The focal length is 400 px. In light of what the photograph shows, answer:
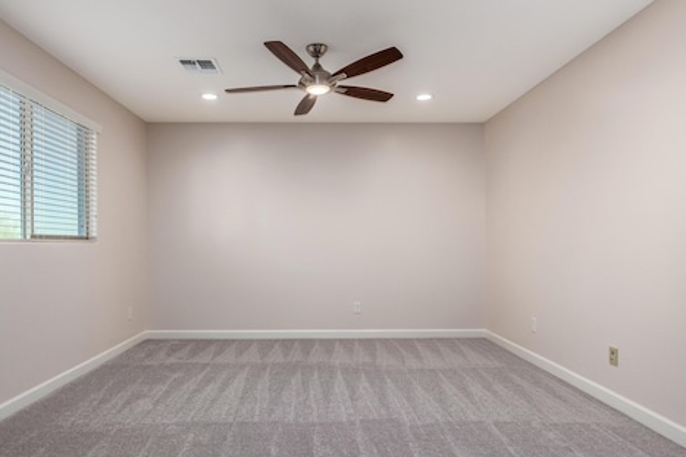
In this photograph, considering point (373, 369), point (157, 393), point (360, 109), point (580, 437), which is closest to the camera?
point (580, 437)

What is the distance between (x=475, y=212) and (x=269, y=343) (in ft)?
8.97

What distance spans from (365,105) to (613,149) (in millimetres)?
2058

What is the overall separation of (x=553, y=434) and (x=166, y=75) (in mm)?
3618

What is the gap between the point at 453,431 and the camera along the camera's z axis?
229cm

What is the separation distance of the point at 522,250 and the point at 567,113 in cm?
128

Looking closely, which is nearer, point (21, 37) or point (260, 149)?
point (21, 37)

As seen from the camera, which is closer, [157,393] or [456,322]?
[157,393]

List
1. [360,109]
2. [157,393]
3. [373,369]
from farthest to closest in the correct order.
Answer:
[360,109] → [373,369] → [157,393]

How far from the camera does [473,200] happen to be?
4.73 meters

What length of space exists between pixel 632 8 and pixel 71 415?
4132 millimetres

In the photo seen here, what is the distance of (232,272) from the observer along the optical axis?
14.6 ft

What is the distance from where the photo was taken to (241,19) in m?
2.42

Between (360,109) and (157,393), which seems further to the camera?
(360,109)

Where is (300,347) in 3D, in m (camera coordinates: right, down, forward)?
(-0.45, 1.23, 4.09)

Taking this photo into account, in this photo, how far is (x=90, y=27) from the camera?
2.43m

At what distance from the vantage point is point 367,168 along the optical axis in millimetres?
4641

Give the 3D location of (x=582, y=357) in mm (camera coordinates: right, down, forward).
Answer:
(1726, 946, 3041)

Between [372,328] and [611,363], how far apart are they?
7.62ft

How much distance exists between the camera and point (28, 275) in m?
2.51

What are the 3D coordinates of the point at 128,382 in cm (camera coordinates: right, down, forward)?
(-166, 119, 295)

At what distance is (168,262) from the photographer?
442 centimetres

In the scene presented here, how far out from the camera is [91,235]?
3333 mm
